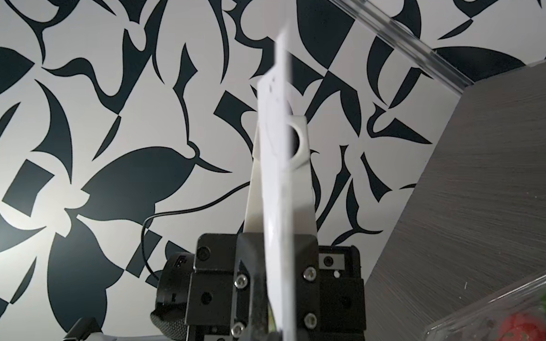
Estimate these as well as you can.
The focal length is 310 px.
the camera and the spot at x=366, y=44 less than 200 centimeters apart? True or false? true
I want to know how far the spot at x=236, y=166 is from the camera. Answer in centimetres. 70.2 centimeters
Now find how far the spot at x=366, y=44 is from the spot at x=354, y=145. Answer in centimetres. 22.3 centimeters
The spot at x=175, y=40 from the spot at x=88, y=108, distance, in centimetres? 22.0 centimeters
